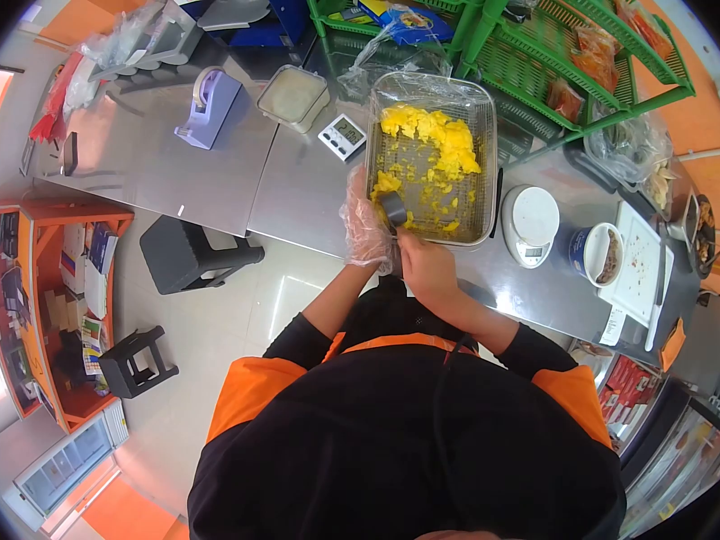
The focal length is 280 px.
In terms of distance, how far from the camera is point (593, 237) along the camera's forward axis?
0.408 meters

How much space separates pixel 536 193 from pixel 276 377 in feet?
1.683

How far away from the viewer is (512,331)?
0.324 metres

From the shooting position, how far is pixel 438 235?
18.04 inches

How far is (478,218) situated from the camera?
1.430 ft

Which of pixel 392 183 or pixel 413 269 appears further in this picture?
pixel 392 183

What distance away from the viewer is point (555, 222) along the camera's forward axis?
42.3 cm

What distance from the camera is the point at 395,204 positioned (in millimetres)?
412

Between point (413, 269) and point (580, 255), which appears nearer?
point (413, 269)

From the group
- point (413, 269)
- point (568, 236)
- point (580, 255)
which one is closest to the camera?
point (413, 269)

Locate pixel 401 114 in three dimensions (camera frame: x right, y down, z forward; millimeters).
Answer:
(67, -254, 401)

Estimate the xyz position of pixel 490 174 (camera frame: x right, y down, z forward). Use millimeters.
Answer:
(213, -159, 401)

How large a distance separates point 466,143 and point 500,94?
0.190 metres

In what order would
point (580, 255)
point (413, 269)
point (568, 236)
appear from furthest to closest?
point (568, 236) → point (580, 255) → point (413, 269)

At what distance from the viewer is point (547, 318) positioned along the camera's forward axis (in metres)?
0.491

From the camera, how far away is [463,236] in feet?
1.500

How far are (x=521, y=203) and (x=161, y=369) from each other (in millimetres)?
2047

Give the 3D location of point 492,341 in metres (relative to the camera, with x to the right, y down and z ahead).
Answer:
(0.173, 0.091, 0.325)

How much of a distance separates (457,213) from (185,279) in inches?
38.95

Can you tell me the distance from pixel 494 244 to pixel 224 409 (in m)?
0.503

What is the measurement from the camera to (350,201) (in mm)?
392

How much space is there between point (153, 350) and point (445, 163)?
1892 millimetres
